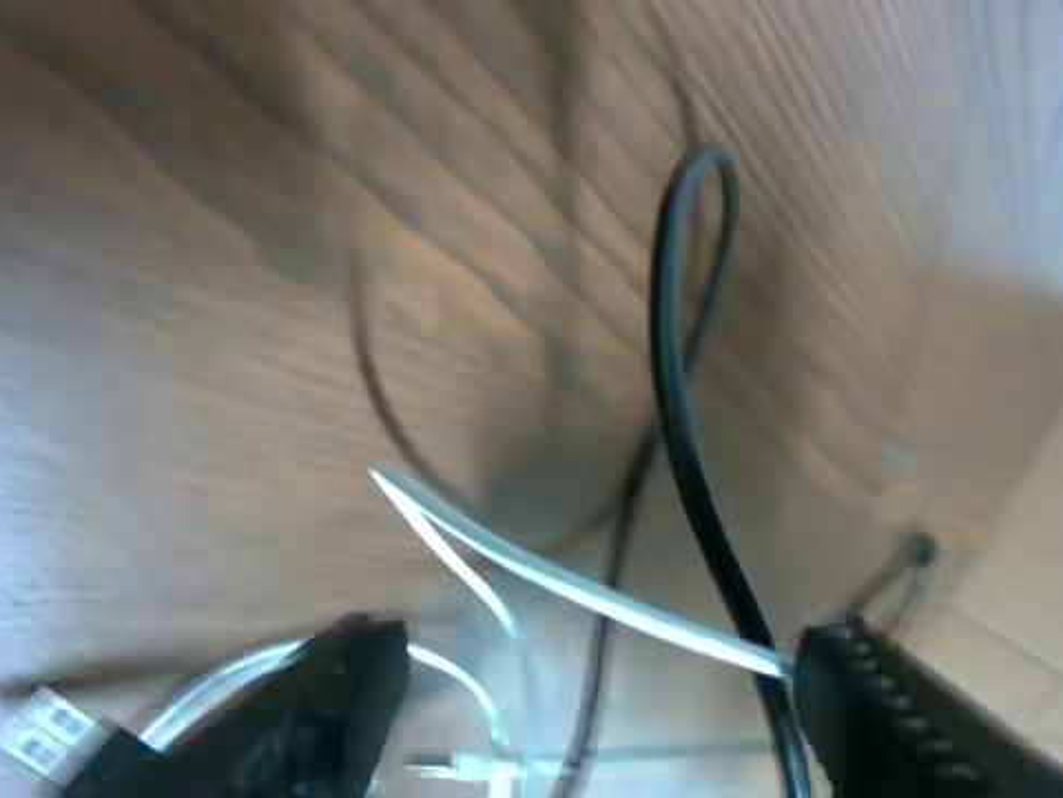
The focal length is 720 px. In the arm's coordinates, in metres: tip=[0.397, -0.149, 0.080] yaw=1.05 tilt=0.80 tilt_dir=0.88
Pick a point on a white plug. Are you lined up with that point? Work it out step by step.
White plug: pixel (45, 728)
Going straight down, the gripper lands at: (290, 397)
Error right in the image: about -0.062 m
Error up in the image: about -0.051 m
Image right, in the arm's axes = (cos(yaw), sin(yaw)) = (cos(1.05), sin(1.05)) = (0.498, 0.867)
Image up, in the arm's axes = (-sin(yaw), cos(yaw)) = (-0.867, 0.498)
Move = error right * image right + error up * image up = -0.062 * (0.498, 0.867) + (-0.051) * (-0.867, 0.498) = (0.013, -0.079) m
Goal = tip + move = (0.397, -0.149) + (0.013, -0.079) = (0.410, -0.228) m
Length of the move = sqrt(0.013^2 + (-0.079)^2) = 0.080 m
Lined up (within 0.02 m)? 0.080 >= 0.02, so no
